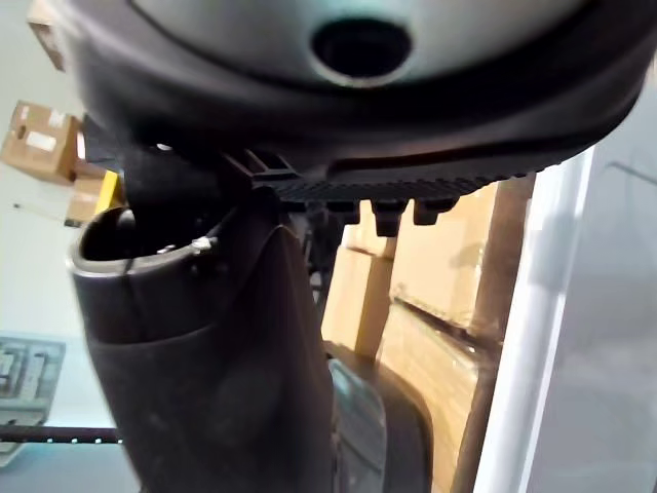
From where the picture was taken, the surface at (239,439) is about 5.8 cm away.
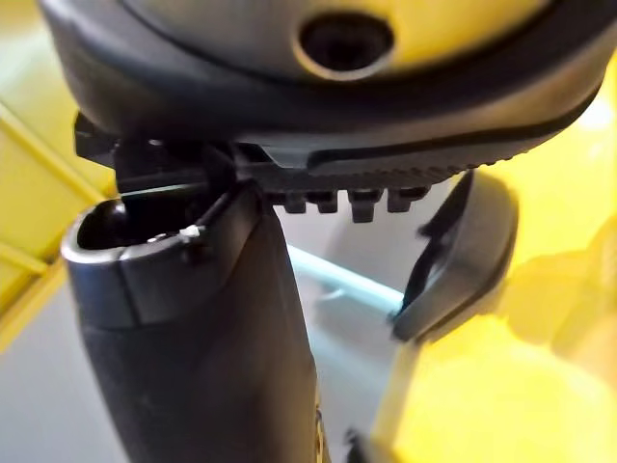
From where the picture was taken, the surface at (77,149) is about 7.3 cm away.
